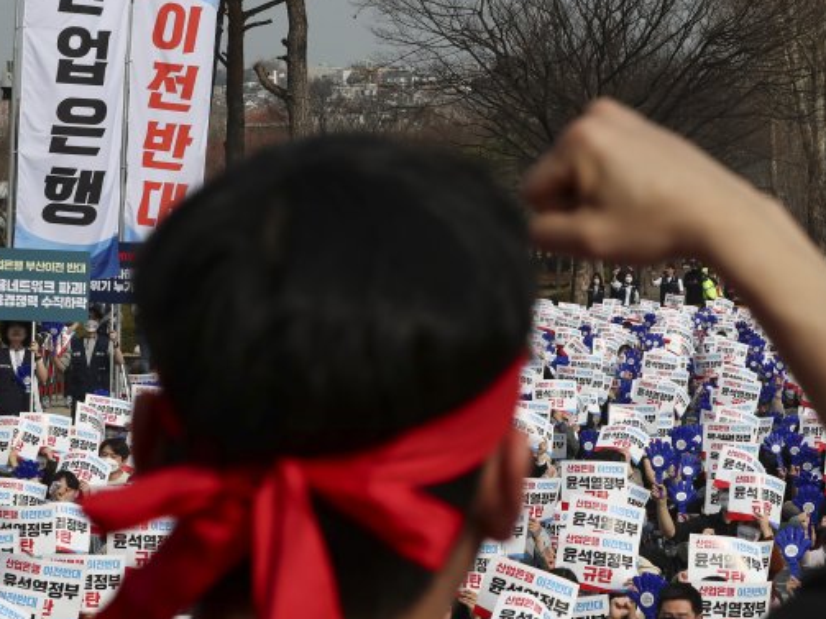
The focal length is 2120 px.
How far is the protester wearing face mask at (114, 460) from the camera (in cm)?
1646.1
